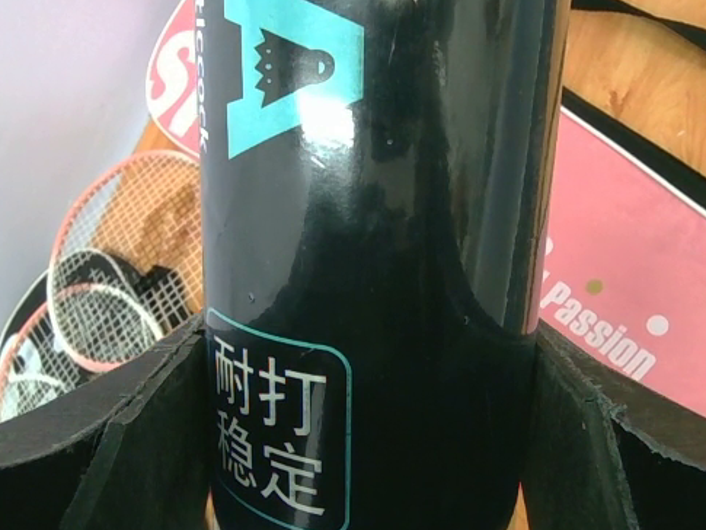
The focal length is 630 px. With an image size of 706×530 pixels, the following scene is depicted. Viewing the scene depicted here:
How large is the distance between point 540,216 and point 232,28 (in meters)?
0.056

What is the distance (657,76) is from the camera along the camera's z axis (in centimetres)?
36.1

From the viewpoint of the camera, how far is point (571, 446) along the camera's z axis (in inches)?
3.85

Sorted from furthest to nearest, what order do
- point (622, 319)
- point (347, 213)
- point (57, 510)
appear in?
point (622, 319), point (347, 213), point (57, 510)

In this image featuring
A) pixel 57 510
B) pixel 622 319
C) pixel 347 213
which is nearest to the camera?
pixel 57 510

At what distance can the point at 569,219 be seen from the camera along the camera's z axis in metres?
0.352

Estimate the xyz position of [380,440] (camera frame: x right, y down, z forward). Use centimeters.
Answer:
(0.4, 2.6, 9.6)

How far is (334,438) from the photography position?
0.096 metres

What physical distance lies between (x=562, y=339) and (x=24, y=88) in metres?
0.655

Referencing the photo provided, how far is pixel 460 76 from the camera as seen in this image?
0.083m

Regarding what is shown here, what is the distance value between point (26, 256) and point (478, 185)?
69.3cm

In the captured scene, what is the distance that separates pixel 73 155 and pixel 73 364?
0.238 m

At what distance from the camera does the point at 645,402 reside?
0.302ft

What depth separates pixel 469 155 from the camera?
8.7 centimetres

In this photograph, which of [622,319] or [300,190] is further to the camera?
[622,319]

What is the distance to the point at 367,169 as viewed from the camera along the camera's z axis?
0.086 metres

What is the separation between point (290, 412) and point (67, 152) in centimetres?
66.5

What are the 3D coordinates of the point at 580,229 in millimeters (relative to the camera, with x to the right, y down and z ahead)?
(127, -20, 346)

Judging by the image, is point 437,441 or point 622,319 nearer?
point 437,441

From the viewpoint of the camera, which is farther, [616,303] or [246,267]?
[616,303]

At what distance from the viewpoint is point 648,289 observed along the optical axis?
0.315 meters

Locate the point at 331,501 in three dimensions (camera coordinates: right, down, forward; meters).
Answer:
(-0.003, 0.037, 0.099)

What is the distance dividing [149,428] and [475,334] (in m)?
0.050
